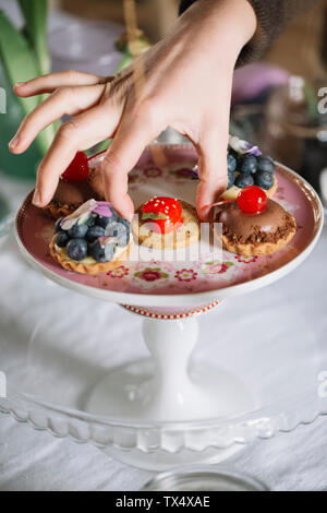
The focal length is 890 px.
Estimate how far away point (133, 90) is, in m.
0.568
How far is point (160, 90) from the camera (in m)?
0.554
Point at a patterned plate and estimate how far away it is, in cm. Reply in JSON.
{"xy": [184, 272], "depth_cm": 57.1}
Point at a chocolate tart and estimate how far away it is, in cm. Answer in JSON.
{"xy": [255, 229], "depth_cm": 58.5}
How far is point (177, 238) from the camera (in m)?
0.597
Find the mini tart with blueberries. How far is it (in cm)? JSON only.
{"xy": [92, 239], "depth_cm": 57.3}
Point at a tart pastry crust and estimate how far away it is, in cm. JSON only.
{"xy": [89, 266], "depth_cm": 56.8}
